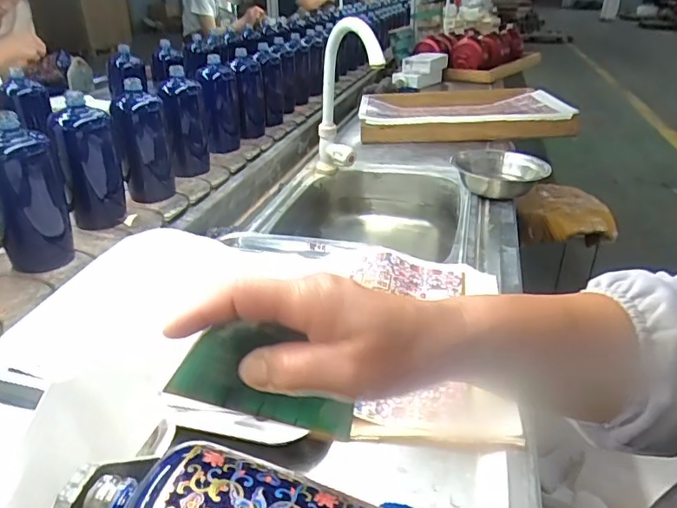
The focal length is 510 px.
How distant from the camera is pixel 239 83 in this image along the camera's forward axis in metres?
1.183

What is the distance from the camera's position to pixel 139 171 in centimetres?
86.7

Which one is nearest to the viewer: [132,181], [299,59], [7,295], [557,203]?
[7,295]

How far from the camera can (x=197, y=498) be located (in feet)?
0.736

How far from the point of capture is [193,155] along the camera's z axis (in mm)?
1016

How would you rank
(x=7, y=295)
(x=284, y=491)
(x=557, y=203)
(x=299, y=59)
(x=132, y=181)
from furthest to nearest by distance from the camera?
1. (x=557, y=203)
2. (x=299, y=59)
3. (x=132, y=181)
4. (x=7, y=295)
5. (x=284, y=491)

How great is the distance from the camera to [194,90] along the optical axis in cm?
97.2

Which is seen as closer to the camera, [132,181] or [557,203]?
[132,181]

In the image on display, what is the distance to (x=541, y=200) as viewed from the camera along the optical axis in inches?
64.03

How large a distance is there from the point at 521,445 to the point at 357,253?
1.127 feet

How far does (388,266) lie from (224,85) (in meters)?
0.681

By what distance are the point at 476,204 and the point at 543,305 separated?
1.882 feet

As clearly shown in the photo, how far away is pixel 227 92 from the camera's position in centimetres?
113.2

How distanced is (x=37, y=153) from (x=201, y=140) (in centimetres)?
43.8

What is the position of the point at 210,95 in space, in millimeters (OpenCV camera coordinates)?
(-265, -327, 1060)

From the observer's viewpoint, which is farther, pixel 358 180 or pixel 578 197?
pixel 578 197

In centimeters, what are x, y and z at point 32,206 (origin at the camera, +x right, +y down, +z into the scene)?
(-39.1, -6.1, 65.4)

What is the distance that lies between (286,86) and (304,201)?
20.93 inches

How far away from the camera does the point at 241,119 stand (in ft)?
3.927

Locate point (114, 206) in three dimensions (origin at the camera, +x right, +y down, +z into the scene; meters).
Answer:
(-0.352, -0.075, 0.805)

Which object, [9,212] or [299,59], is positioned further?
[299,59]

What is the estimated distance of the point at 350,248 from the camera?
695 mm

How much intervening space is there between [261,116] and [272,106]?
2.80 inches
